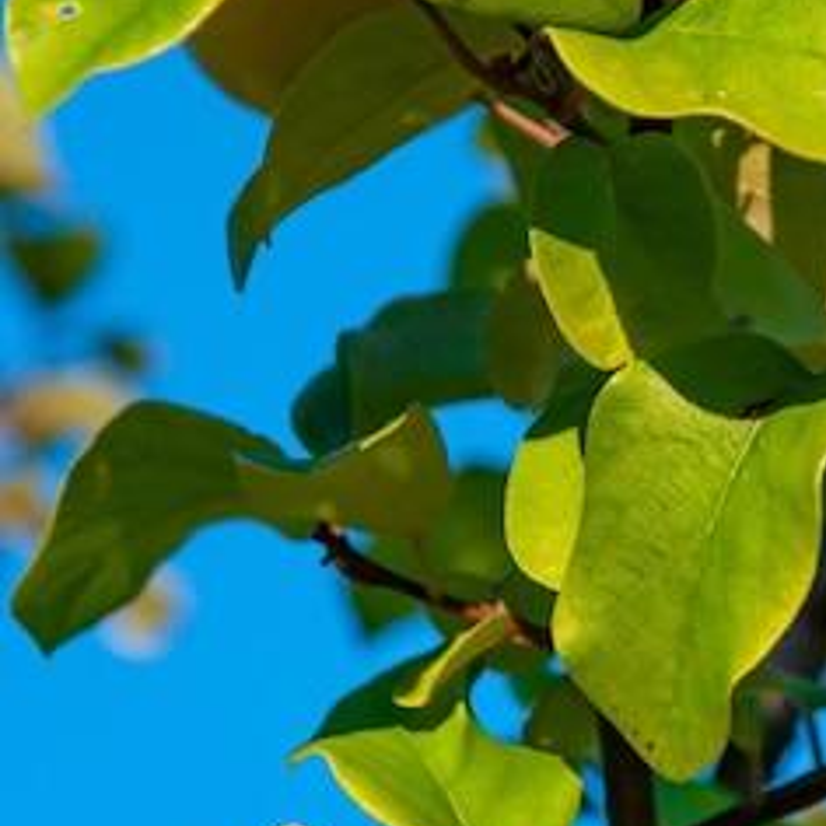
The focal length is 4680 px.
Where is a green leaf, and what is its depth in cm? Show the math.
Position in the image: (694, 537)
Edges: (635, 747), (754, 341)
Apparent size = √((754 - 635)² + (747 - 341)²) = 423 px
Actual size ≈ 7.6 cm
Depth = focal length · actual size / apparent size = 4680 · 7.6 / 423 = 84.1 cm
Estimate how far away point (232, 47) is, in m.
0.993
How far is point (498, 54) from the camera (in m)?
0.917
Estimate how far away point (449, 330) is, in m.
1.080
